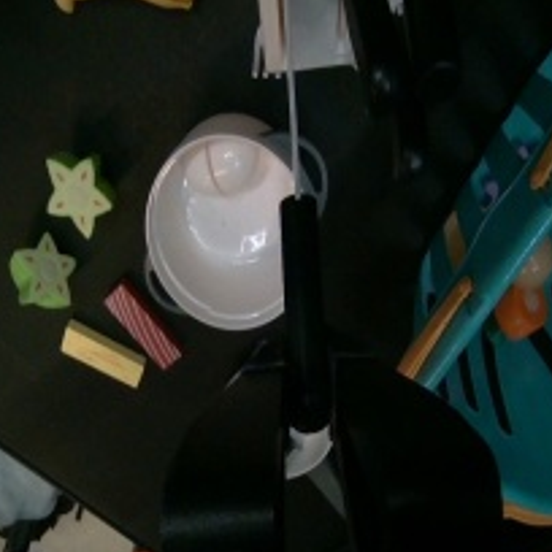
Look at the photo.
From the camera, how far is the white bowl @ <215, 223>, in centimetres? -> 34.6 cm
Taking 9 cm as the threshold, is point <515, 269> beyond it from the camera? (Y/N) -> Y
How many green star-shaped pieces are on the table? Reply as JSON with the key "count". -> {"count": 2}
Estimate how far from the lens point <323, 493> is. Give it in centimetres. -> 49.5 cm
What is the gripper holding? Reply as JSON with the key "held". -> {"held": "utensil with a black handle and a thin metal shaft"}
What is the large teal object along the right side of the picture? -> A plastic basket
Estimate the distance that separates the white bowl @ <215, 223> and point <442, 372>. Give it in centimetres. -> 19.4 cm
